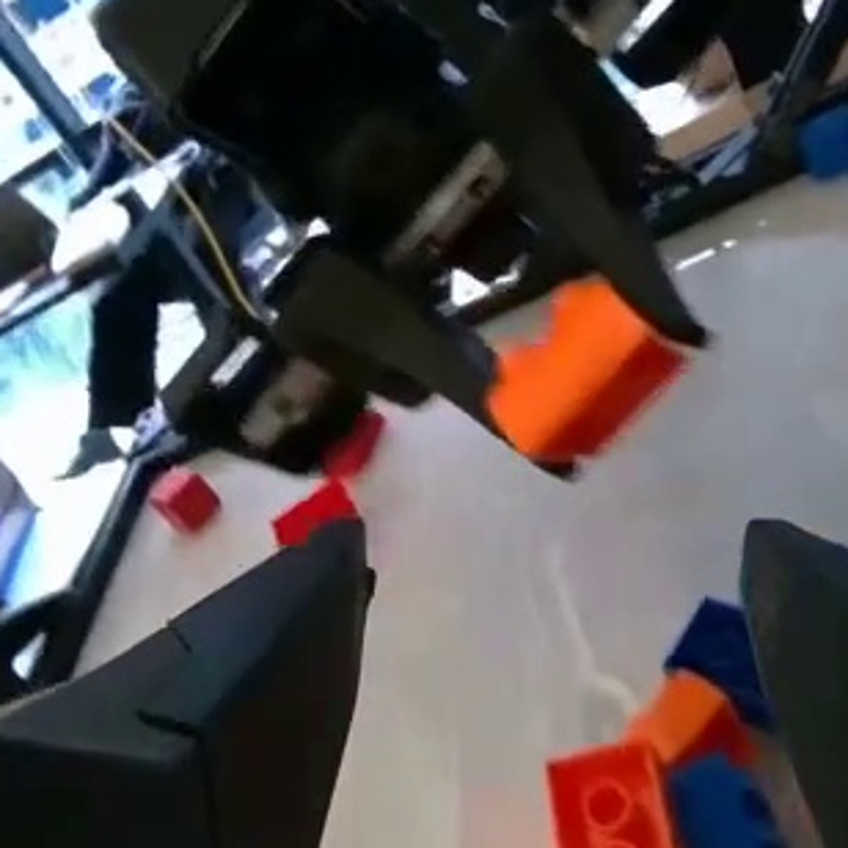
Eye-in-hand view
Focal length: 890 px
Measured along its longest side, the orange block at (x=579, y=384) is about 3.5cm.
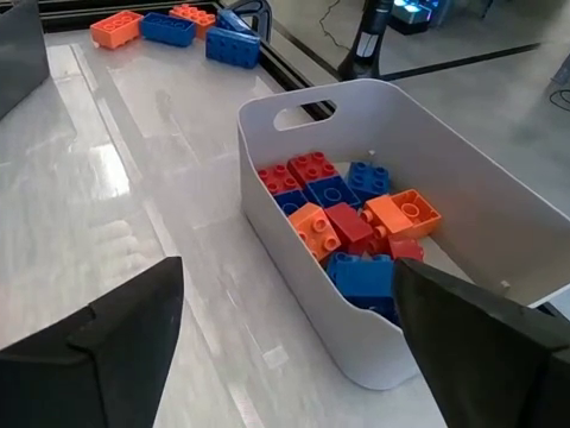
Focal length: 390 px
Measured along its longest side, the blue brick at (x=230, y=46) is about 6.4cm.
